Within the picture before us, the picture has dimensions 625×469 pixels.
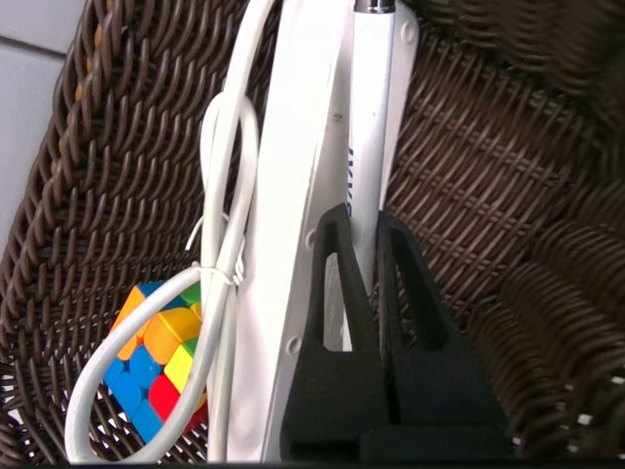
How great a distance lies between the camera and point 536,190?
16.7 cm

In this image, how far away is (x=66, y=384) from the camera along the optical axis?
0.225 metres

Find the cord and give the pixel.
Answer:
[222, 196]

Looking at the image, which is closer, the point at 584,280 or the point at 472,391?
the point at 472,391

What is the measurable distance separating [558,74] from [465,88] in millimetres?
39

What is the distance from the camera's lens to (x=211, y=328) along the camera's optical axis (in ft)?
0.515

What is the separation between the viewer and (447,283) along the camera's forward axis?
18.8 cm

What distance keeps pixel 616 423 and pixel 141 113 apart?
176 mm

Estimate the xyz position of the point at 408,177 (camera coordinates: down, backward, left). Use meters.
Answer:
(-0.026, -0.194, -0.045)

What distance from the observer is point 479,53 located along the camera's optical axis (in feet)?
0.555

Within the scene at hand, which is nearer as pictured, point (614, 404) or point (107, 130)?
point (614, 404)

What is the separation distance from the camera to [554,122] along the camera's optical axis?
0.161 m

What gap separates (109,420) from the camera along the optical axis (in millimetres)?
231

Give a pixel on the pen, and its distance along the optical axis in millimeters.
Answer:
(369, 131), 105 millimeters

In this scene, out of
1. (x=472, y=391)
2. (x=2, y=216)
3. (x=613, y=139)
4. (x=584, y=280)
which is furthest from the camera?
(x=2, y=216)

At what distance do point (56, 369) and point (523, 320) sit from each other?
0.738 feet

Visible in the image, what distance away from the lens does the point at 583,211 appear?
5.89 inches

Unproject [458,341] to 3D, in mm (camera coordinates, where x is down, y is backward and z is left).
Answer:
(21, -81, -29)

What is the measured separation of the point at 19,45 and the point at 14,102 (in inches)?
0.79

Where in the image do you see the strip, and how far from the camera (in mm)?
(294, 196), 147 mm
